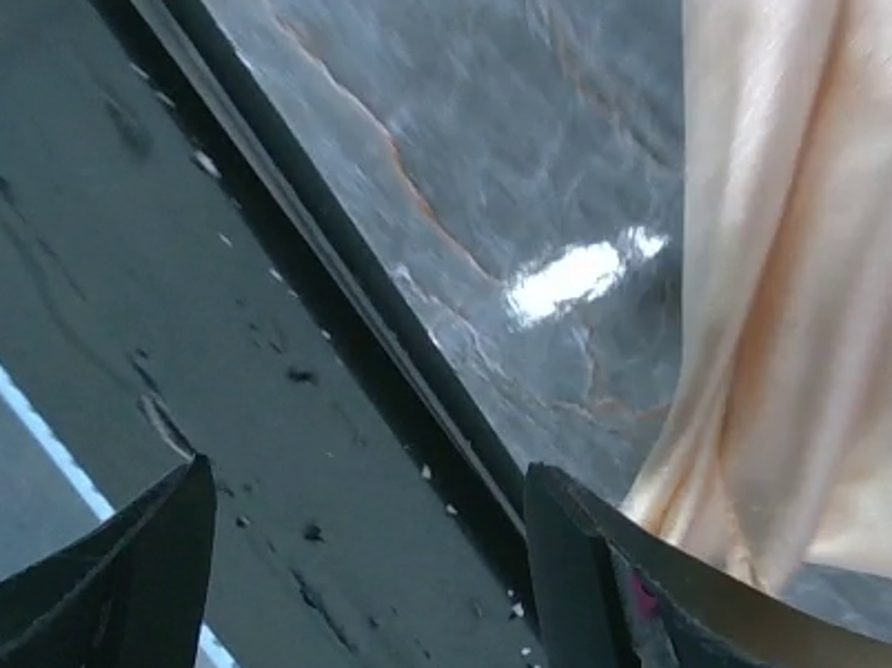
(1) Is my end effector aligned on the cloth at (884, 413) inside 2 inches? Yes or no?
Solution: No
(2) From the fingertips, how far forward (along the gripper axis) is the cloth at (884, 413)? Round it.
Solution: 1 centimetre
